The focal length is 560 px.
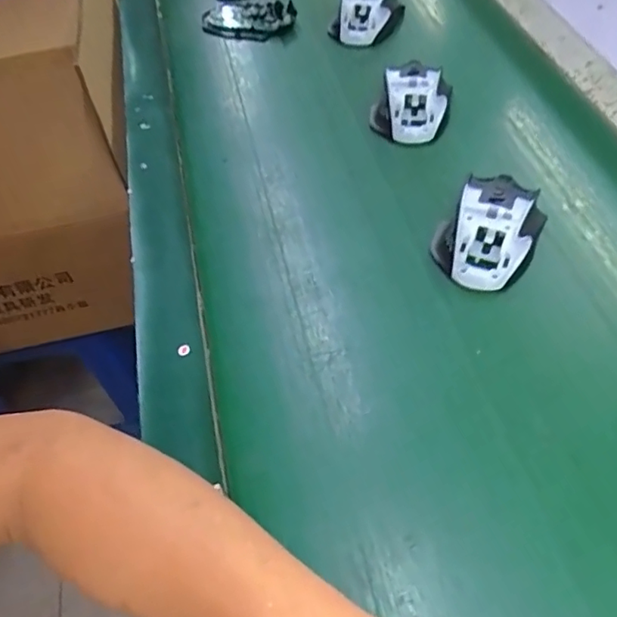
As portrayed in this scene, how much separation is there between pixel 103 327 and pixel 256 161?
38.5cm

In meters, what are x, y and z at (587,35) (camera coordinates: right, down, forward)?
(0.310, -0.303, 0.616)

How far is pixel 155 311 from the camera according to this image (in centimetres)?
42.7

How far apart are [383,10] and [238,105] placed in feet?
0.69

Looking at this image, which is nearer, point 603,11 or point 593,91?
point 593,91

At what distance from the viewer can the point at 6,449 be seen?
0.30 meters

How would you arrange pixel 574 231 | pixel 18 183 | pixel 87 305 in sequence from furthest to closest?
pixel 87 305
pixel 18 183
pixel 574 231

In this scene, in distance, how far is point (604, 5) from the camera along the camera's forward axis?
2.161ft

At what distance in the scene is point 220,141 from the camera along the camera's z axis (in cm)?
56.0

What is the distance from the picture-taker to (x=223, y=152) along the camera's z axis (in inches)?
21.51

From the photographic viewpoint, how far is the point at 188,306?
0.43 m

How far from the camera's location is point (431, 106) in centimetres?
52.7

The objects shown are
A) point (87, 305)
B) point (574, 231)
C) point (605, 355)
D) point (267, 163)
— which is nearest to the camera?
point (605, 355)

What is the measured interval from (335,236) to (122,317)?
1.364ft

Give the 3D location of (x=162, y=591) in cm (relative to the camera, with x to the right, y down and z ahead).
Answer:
(-7.2, 13.8, 27.1)

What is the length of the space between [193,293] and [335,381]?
0.14 metres

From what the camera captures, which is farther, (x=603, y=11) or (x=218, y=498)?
(x=603, y=11)

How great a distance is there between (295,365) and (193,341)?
8.2 centimetres

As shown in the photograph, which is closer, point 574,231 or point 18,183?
point 574,231

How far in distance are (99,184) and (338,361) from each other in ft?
1.25

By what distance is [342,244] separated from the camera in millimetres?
461

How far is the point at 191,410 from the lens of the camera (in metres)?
0.38

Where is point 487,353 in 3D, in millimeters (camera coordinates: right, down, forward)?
(125, 31, 388)
